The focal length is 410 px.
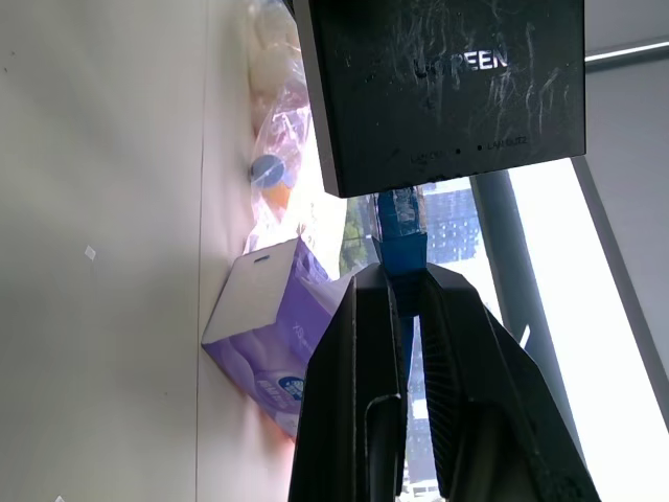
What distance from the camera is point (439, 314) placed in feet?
0.236

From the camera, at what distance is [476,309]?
2.86 inches

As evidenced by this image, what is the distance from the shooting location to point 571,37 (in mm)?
71

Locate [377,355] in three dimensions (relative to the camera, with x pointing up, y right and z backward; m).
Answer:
(-0.017, 0.008, -0.068)

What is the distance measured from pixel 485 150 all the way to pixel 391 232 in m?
0.023

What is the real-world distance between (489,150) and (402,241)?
23 mm

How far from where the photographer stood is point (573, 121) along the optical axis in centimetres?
7.3

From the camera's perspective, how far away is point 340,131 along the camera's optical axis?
0.224 ft

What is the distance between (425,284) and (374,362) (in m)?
0.021

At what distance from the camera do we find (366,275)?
84 mm

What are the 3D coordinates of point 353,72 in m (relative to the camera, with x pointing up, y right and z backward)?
(0.029, 0.004, -0.067)

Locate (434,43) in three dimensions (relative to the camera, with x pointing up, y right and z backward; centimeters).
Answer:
(3.5, 1.8, -6.9)

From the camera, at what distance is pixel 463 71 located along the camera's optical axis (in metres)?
0.070

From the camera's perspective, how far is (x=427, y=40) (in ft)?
0.225

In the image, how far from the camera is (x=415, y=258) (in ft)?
0.272

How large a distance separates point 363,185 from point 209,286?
0.224 meters
